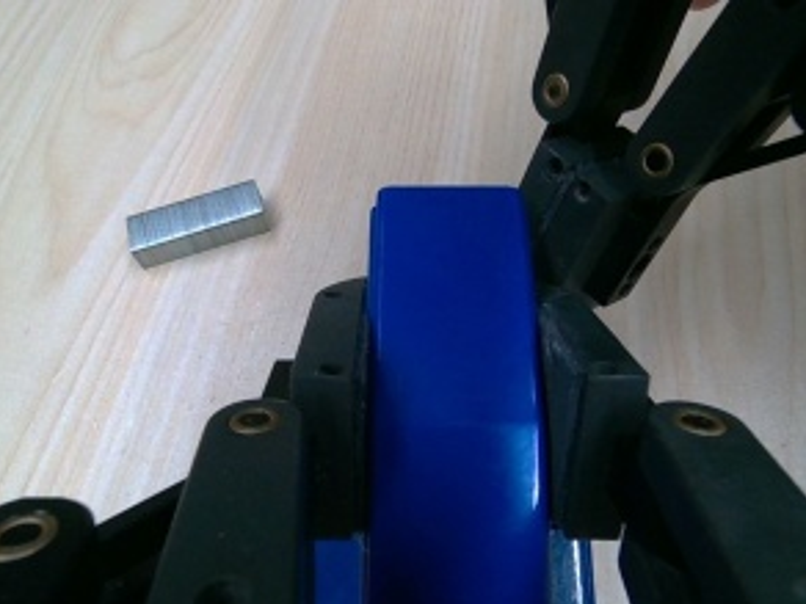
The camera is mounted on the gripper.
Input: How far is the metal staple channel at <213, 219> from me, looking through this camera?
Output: Depth: 15.7 centimeters.
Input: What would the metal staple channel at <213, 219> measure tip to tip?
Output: It's about 3.6 centimeters long.
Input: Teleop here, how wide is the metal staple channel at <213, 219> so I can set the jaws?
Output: 1.4 centimeters
